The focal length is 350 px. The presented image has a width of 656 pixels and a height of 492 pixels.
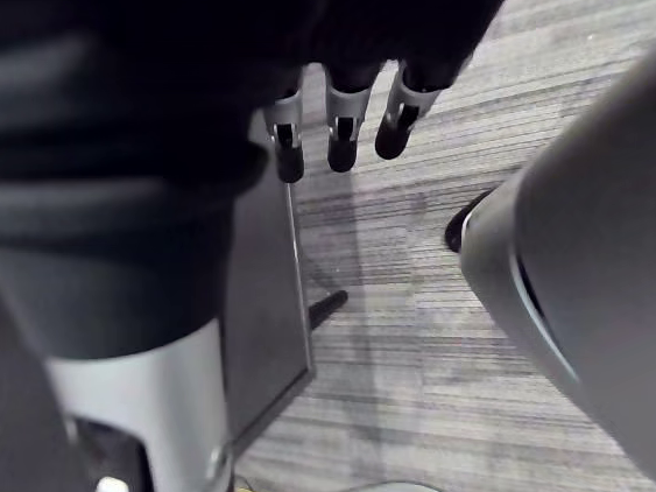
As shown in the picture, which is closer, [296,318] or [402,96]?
[402,96]

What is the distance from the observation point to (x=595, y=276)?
126 millimetres

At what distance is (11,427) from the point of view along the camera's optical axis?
0.476 feet

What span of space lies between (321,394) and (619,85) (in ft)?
2.35

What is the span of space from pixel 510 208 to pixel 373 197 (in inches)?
19.11

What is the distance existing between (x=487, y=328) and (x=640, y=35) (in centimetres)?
46.3

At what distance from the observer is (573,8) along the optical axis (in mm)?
527

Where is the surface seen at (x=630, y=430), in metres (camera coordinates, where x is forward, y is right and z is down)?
(0.131, 0.107, 0.066)

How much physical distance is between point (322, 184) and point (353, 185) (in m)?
0.07

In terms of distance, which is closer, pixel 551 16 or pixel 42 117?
pixel 42 117

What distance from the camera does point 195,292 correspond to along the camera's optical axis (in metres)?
0.06

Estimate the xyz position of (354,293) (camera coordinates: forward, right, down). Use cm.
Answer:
(68.8, 5.1, 9.2)

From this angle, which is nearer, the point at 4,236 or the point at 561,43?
the point at 4,236

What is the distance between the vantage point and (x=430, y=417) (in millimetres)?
655

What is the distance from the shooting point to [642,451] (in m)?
0.13

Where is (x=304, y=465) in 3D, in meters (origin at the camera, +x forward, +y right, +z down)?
(0.760, -0.051, 0.476)

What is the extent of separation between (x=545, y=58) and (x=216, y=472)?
0.67 m

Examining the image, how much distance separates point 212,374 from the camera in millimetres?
77

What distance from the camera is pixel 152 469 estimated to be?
6.4 centimetres

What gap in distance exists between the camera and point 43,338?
59mm

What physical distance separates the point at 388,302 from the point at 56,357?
633mm

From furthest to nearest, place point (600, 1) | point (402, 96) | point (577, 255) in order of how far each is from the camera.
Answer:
point (600, 1) > point (577, 255) > point (402, 96)

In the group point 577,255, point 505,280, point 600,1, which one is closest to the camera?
point 577,255
